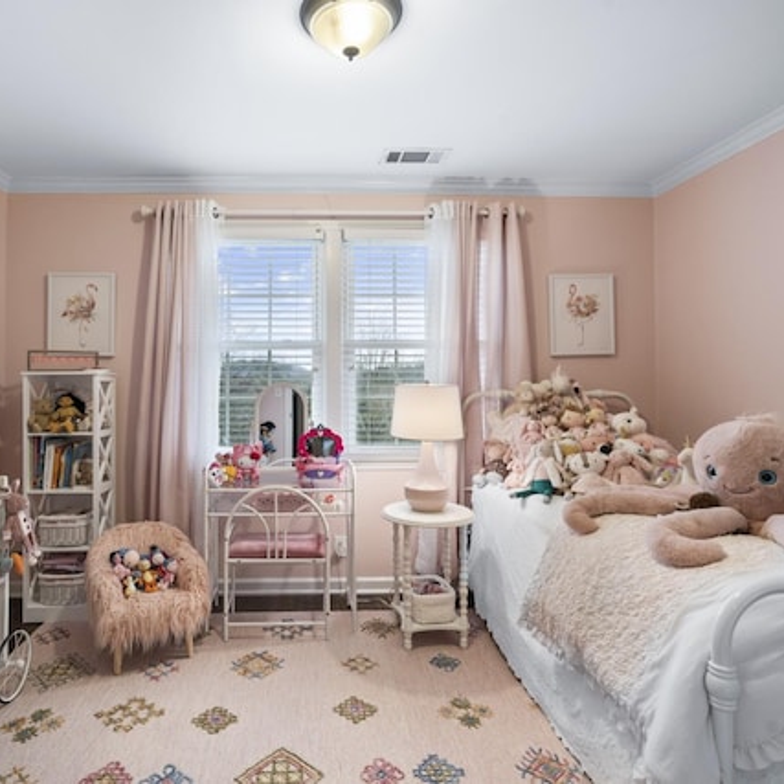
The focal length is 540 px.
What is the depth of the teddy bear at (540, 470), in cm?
240.8
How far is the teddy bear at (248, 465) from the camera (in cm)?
288.1
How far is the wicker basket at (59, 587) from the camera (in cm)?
288.1
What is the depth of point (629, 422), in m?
2.60
